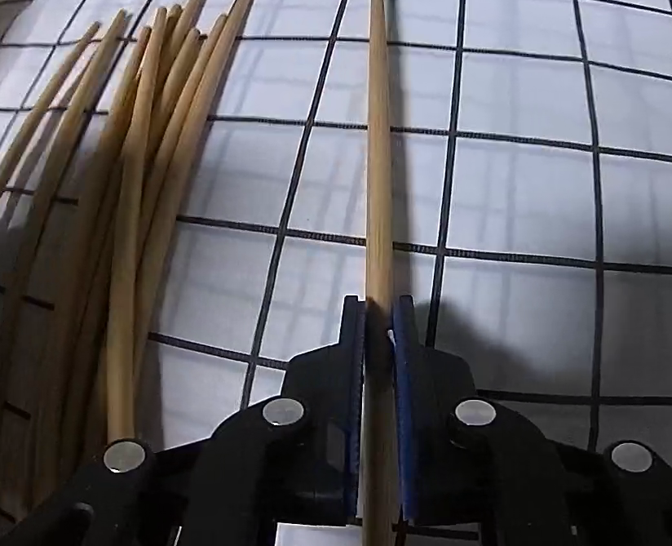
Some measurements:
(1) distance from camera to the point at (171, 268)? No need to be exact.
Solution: Maybe 0.15 meters.
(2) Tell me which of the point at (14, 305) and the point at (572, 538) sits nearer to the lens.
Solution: The point at (572, 538) is closer.
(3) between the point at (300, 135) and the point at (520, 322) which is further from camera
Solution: The point at (300, 135) lies farther out.
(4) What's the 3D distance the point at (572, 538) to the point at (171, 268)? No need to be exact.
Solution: 0.13 meters or so.
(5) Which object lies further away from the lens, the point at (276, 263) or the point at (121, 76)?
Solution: The point at (121, 76).
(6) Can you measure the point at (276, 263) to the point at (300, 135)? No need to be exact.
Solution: Straight line: 0.04 meters.
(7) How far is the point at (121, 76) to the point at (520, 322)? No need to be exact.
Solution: Roughly 0.17 meters in a straight line.
